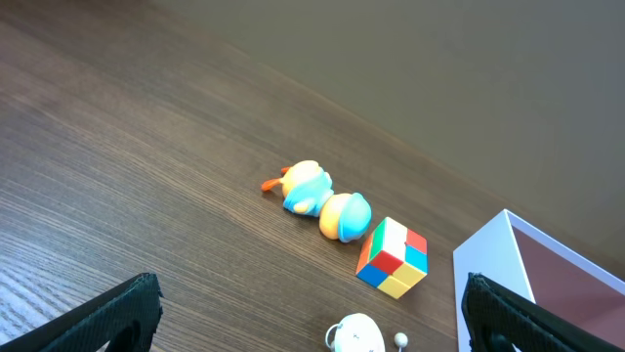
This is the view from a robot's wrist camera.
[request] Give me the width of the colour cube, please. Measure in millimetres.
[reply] 65 mm.
